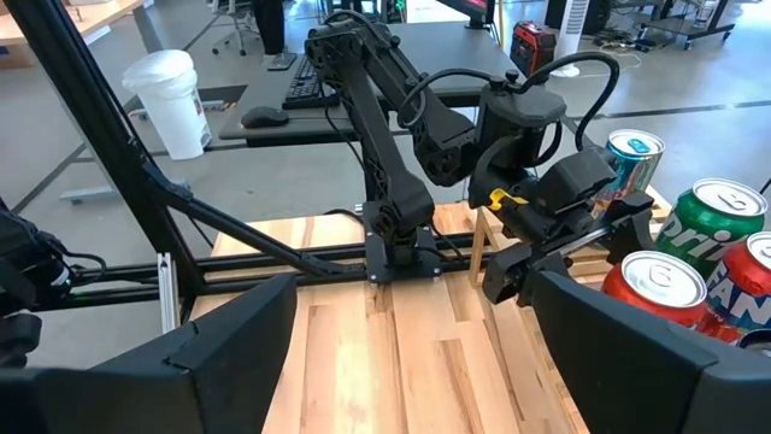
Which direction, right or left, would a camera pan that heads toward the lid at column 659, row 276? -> right
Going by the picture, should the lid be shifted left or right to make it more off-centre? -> right
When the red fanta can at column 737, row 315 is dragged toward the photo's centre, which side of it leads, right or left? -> left
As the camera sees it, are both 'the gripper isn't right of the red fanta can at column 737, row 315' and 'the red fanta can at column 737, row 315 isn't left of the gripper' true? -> yes
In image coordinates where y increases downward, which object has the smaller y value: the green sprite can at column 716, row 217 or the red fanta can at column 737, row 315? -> the green sprite can
